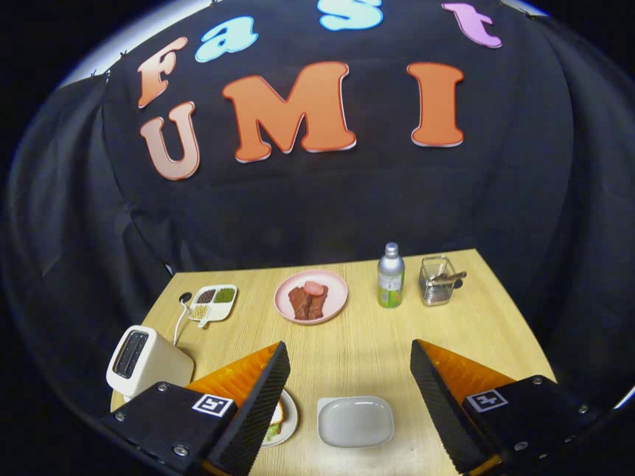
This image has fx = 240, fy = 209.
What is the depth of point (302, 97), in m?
0.522
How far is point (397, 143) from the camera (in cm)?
60.1
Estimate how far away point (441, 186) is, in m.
0.668
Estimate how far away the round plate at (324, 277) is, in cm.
67.1
